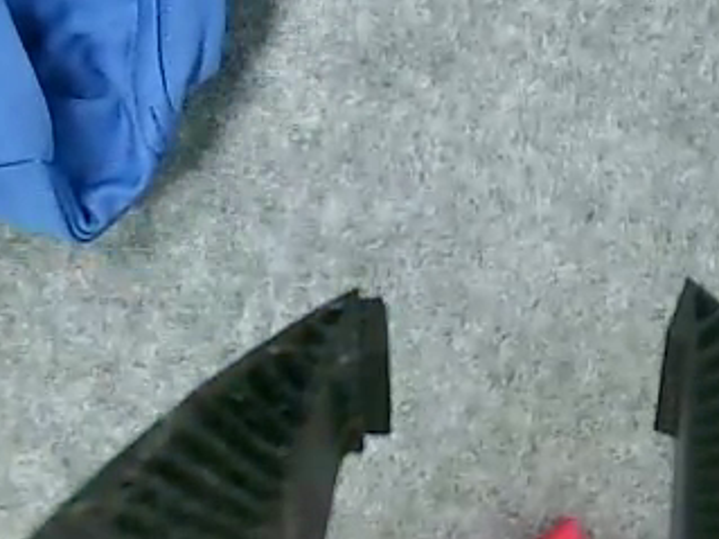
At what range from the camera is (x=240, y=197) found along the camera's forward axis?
0.260 metres

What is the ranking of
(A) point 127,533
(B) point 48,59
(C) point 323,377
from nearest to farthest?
(A) point 127,533 → (C) point 323,377 → (B) point 48,59

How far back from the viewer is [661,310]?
0.279 meters

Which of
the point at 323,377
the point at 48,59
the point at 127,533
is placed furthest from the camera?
the point at 48,59

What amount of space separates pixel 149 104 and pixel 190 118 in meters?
0.019

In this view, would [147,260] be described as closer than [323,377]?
No

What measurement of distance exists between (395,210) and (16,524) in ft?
0.401

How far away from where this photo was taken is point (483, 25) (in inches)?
10.01

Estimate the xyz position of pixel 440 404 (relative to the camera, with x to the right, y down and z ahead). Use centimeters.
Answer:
(2.2, 3.6, 27.9)

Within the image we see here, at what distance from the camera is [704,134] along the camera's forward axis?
26.8 centimetres

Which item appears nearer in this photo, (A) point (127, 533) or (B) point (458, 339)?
(A) point (127, 533)

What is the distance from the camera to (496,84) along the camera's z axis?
0.259m

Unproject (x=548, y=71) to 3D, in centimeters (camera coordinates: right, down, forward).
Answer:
(4.9, -5.1, 26.0)

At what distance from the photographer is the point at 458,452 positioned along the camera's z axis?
0.282 m

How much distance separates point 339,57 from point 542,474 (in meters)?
0.128

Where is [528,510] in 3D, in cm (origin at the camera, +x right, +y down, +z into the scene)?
(4.7, 6.7, 28.9)

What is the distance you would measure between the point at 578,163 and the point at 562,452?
3.19 inches

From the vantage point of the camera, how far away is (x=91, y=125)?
0.242 m

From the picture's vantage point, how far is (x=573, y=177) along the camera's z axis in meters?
0.267

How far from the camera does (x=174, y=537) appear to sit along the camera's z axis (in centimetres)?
9.4

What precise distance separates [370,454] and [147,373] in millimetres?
62
